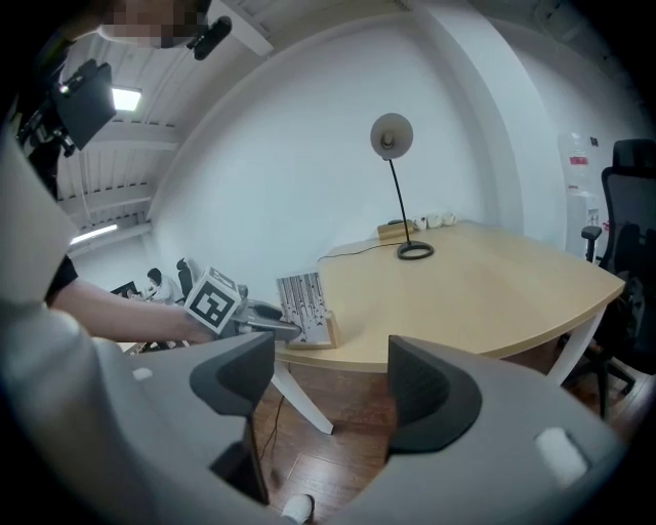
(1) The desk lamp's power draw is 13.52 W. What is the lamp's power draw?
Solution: The desk lamp draws 13.52 W.
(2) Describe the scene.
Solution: A light wood desk with a lamp and a few small items stands against a white wall in an office-like room. A person at the left reaches towards a patterned panel on the desk's edge with a gripper that carries a black-and-white marker. A black office chair is on the right, and the camera's own gripper jaws fill the foreground.
(3) What is the direct line distance between the surface at (228,223) and the surface at (252,192)?
Solution: 0.53 metres
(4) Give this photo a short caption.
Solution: Gripper's view of a desk with a lamp
(5) Taking the point near (332,330) as the closer one, how much farther is the surface at (257,283)?
Solution: 1.44 metres
(6) Say how far the point near (332,330) is from the surface at (308,182).
Solution: 1.15 metres
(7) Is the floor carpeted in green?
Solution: No, the floor is brown and looks like wood.
